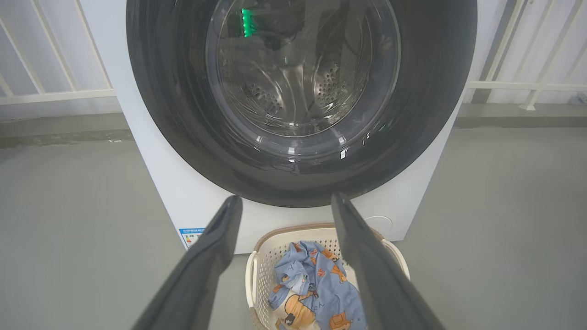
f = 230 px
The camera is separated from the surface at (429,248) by 598 millimeters.
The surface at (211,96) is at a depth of 352 millimeters.
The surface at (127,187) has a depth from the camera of 772 millimeters.
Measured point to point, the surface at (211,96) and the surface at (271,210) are 264 millimeters apart.
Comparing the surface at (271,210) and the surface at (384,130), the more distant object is the surface at (271,210).
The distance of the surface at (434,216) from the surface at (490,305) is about 267 millimeters.
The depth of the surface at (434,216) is 695 millimeters.
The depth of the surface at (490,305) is 471 millimeters.
